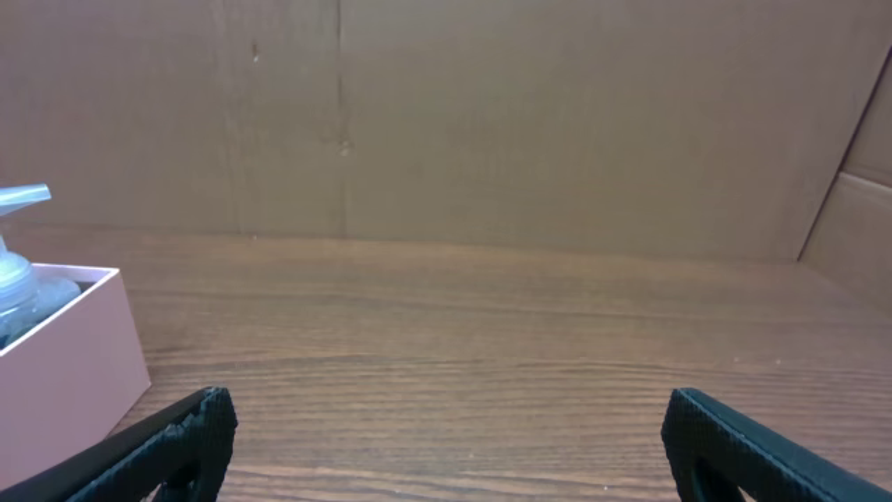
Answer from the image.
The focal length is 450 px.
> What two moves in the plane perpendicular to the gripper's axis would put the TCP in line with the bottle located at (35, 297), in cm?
left: 25.1; down: 7.0
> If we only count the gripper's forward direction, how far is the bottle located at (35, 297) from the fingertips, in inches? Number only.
6.5
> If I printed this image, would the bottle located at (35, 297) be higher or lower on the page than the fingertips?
higher
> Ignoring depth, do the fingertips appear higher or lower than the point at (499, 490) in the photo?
higher
